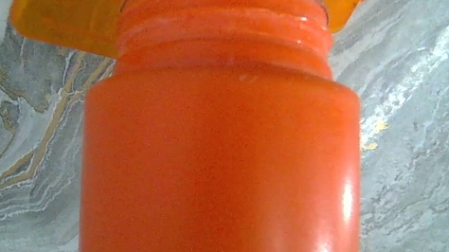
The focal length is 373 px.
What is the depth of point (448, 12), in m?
0.112
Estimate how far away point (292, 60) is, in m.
0.064
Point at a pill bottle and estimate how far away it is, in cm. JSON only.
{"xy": [217, 207], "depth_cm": 5.5}
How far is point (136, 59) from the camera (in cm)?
6.6
